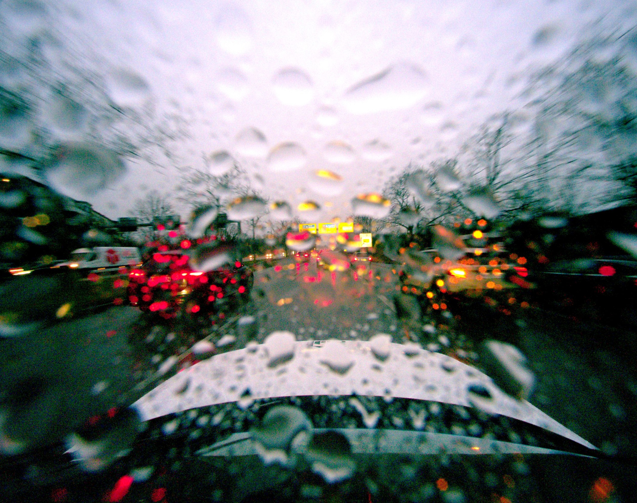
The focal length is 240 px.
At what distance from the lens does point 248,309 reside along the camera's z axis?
21.3 feet

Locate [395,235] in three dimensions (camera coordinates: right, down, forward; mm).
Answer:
(14089, -2716, 46191)

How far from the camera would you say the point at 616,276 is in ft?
15.8

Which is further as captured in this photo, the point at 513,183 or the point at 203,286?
the point at 513,183

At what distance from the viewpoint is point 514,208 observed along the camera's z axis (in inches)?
849

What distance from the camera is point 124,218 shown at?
34.1 meters

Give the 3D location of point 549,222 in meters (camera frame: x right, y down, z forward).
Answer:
(15.02, -1.84, 15.83)

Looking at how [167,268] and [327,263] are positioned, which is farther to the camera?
[327,263]

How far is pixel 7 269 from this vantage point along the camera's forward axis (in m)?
15.4

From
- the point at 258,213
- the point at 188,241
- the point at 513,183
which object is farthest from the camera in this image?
the point at 188,241

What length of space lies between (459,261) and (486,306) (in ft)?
3.42

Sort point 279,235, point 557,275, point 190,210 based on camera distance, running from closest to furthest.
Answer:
point 557,275 → point 190,210 → point 279,235

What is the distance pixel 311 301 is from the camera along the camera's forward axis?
46.8m

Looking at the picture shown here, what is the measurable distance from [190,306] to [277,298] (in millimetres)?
3304

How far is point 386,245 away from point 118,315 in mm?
45273

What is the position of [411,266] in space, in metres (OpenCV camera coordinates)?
(2.91, 0.54, 7.86)

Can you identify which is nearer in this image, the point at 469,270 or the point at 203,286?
the point at 469,270

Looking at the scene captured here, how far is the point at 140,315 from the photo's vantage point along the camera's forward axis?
15.3ft

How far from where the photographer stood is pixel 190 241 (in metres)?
61.3

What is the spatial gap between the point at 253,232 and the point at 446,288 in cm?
3150

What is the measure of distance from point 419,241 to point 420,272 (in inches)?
1127

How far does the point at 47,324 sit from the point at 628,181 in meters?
22.0

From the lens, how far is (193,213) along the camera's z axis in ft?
63.4
